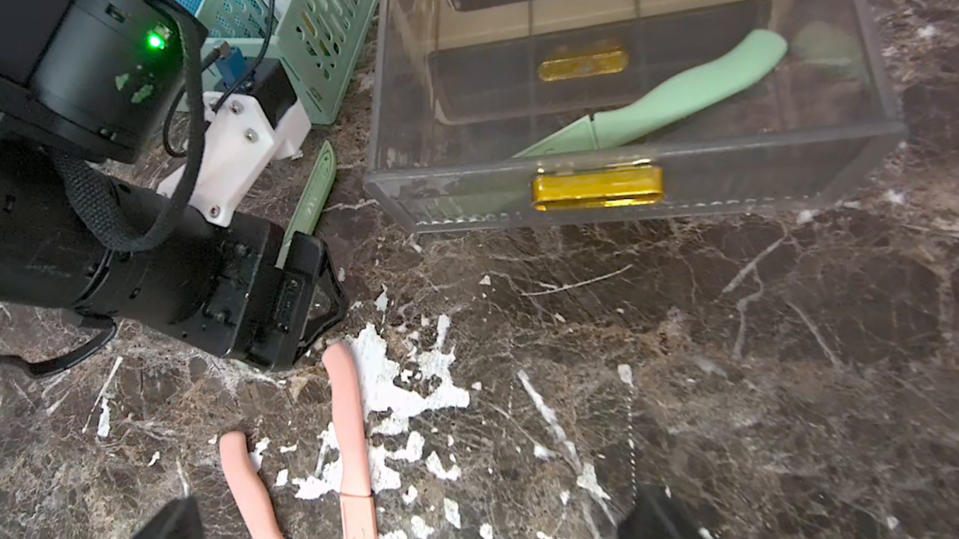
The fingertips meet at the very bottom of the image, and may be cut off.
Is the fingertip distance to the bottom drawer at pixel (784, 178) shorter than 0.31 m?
yes
